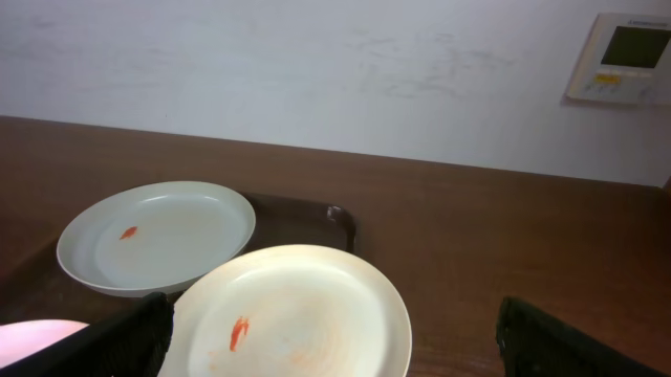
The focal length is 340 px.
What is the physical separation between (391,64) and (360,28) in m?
0.075

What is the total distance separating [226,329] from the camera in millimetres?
270

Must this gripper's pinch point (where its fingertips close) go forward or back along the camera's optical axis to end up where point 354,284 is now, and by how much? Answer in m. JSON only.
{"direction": "forward", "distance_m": 0.209}

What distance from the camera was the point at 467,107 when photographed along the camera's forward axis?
582 millimetres

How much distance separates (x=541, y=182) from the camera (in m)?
0.591

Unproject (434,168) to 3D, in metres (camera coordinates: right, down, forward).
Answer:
(0.182, -0.034, 0.606)

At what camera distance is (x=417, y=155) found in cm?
63.0

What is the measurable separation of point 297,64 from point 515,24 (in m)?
0.346

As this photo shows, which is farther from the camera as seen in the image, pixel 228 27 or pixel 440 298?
pixel 228 27

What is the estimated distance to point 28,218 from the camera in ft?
1.278

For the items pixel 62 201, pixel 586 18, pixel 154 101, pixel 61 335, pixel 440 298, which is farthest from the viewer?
pixel 154 101

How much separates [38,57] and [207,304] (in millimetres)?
616

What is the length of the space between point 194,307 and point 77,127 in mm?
555

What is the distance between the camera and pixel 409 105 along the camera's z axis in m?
0.587

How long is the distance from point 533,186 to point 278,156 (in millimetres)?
439

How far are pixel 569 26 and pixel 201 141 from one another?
633 mm

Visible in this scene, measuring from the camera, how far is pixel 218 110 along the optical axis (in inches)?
24.29

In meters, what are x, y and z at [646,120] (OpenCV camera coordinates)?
(0.531, -0.112, 0.570)

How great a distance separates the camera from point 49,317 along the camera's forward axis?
0.906 ft

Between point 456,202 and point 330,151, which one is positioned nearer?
point 456,202

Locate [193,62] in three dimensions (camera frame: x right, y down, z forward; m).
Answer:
(-0.238, -0.214, 0.580)

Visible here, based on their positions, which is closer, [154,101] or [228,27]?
[228,27]

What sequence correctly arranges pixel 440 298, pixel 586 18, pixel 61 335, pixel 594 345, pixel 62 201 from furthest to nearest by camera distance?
pixel 586 18 → pixel 62 201 → pixel 440 298 → pixel 61 335 → pixel 594 345

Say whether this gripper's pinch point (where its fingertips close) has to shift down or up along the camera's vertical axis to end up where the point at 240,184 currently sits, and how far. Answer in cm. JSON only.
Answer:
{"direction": "up", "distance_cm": 3.8}

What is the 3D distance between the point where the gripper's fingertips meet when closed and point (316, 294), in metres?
0.217

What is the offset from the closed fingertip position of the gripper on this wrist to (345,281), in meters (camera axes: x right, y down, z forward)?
(0.012, 0.050, 0.213)

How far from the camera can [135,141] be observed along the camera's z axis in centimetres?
59.9
